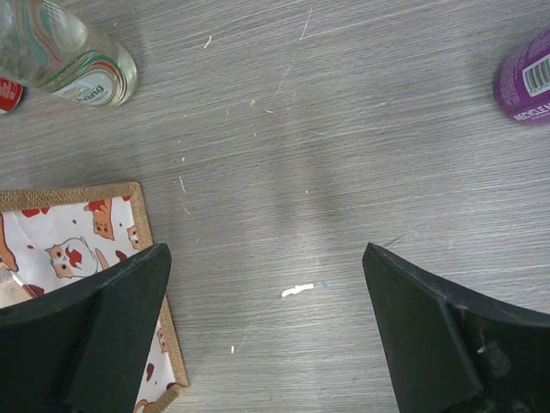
(1) From the wrist camera, does the purple can show up left or right of the gripper? Tell me briefly.
Solution: I'm going with right.
(2) How far does the TCP still need to travel forward to reach the level of the purple can? Tell me briefly.
Solution: 128 millimetres forward.
